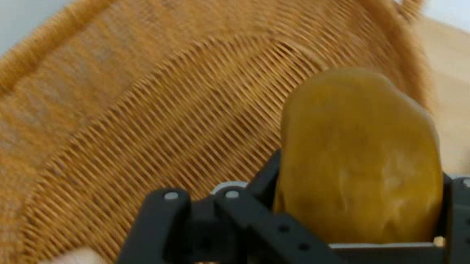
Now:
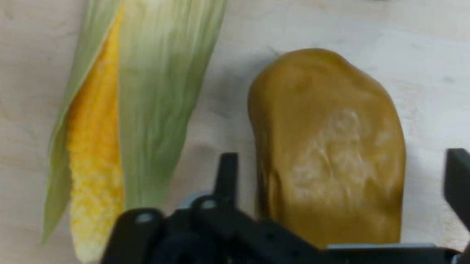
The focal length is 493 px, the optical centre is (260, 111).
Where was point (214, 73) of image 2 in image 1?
out of view
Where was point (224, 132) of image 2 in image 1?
out of view
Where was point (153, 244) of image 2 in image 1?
on the gripper
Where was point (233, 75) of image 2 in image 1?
out of view
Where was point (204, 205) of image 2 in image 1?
on the gripper
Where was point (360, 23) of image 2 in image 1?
out of view
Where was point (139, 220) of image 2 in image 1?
on the gripper
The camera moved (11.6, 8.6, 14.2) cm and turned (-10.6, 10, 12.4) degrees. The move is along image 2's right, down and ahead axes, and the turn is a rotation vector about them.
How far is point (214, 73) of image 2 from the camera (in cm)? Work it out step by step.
Match in image 1: out of view, so can't triangulate
Depth by eye ≈ 22.9 cm
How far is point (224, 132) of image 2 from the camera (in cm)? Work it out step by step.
Match in image 1: out of view, so can't triangulate
Depth by eye ≈ 22.4 cm
